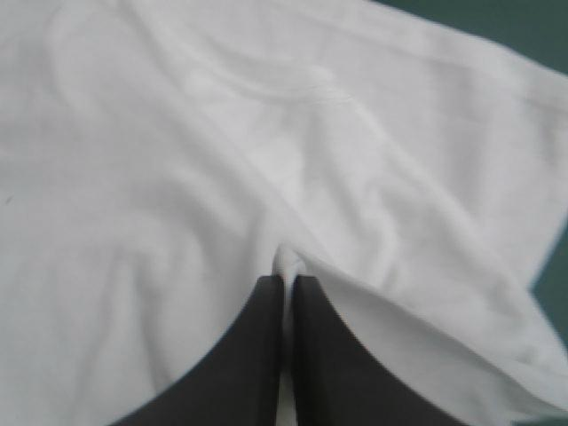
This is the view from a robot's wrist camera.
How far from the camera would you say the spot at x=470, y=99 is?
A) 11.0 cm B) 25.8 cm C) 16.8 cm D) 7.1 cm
B)

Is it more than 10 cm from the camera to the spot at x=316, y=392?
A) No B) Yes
A)

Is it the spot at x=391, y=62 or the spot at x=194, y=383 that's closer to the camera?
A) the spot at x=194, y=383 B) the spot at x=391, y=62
A)

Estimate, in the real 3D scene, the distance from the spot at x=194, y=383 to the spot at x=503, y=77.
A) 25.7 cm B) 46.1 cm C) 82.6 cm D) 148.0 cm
A)

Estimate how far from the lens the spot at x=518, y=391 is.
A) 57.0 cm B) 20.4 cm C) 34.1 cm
B)

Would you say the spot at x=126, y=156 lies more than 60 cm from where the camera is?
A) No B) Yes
A)

